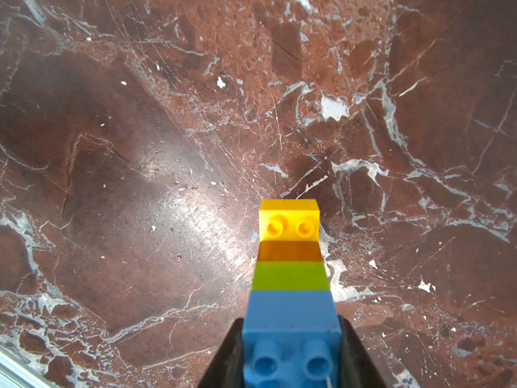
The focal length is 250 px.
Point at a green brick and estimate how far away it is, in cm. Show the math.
Pixel: (279, 276)
Endpoints: (254, 276), (326, 276)
Size in the image = 326 - 254 = 72 px
Physical size ~ 3.1 cm
Distance from the camera = focal length * physical size / size in the image = 250 * 3.1 / 72 = 10.8 cm
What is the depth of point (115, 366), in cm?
22.4
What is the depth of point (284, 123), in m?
0.175
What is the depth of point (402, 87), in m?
0.170
